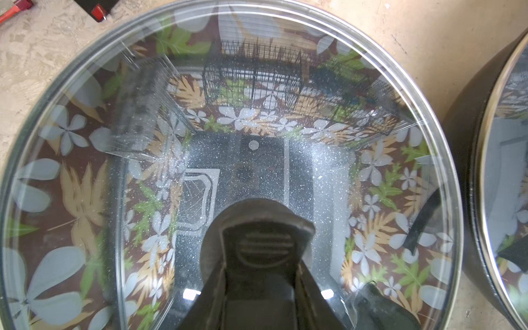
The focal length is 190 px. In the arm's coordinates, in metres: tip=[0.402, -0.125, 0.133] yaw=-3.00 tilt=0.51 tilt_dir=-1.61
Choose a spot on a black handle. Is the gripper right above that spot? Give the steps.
Black handle: at (258, 228)
Spot straight below the gripper: (262, 267)
Gap right in the image ≈ -0.004 m
Gap up in the image ≈ 0.026 m
Image right, in the arm's axes = (cos(yaw), sin(yaw)) = (cos(-3.00), sin(-3.00)) = (-0.990, -0.141)
Image up, in the arm's axes = (-sin(yaw), cos(yaw)) = (0.141, -0.990)
Move = gap right × image right + gap up × image up = -0.004 × (-0.990, -0.141) + 0.026 × (0.141, -0.990) = (0.008, -0.025) m
Goal = tip + move = (0.402, -0.125) + (0.008, -0.025) = (0.410, -0.150) m
Distance to move = √(0.008² + (-0.025)²) = 0.026 m
Lined up (within 0.02 m)? 0.026 ≥ 0.02, so no
